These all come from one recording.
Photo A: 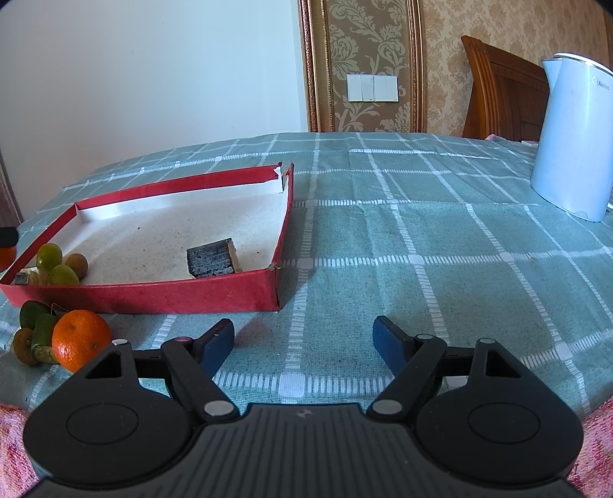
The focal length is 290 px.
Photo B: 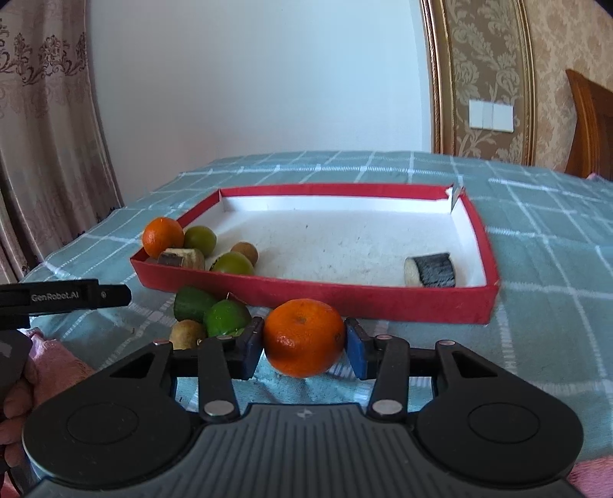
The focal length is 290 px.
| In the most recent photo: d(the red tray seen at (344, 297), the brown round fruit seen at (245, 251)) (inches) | 4 |
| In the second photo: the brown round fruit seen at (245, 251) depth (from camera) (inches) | 10 |
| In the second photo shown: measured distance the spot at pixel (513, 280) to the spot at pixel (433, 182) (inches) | 11 |
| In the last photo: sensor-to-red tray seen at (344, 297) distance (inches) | 7 |
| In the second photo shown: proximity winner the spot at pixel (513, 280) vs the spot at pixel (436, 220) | spot at pixel (513, 280) |
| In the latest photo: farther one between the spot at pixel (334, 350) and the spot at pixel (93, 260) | spot at pixel (93, 260) |
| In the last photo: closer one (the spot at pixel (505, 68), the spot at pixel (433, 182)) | spot at pixel (433, 182) |
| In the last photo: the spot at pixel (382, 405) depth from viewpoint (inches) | 2 |
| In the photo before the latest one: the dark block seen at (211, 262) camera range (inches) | 7 |
